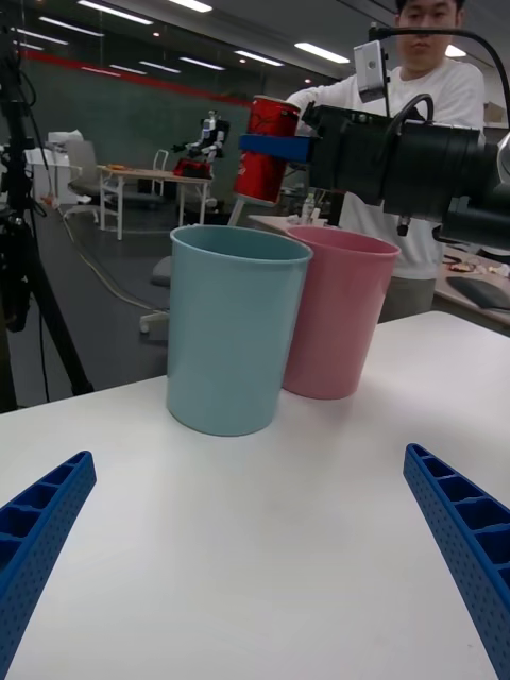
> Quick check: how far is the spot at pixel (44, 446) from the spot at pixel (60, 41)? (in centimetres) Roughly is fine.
552cm
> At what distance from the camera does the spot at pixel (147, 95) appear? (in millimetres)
4985mm
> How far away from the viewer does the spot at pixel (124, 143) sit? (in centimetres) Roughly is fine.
500cm
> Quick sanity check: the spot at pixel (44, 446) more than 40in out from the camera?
no
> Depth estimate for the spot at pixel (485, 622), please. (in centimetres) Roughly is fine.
10cm
